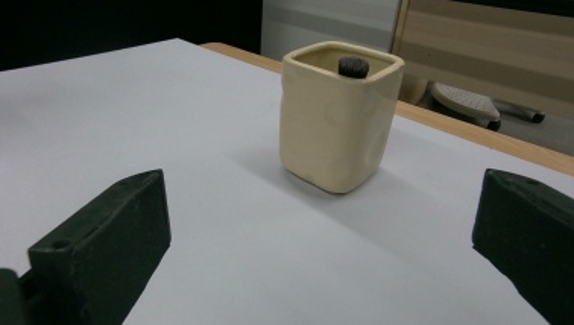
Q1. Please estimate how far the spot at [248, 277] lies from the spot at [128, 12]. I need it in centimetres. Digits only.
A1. 122.4

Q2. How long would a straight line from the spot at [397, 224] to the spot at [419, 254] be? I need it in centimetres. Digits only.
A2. 3.2

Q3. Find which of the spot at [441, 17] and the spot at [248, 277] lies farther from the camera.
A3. spot at [441, 17]

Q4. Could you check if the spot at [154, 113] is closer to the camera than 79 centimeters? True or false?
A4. True

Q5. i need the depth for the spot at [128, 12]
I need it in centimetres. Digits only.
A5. 114.7

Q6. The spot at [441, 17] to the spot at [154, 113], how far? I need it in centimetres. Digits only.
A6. 127.4

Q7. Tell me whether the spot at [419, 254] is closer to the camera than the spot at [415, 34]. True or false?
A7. True

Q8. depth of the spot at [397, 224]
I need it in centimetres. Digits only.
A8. 26.0

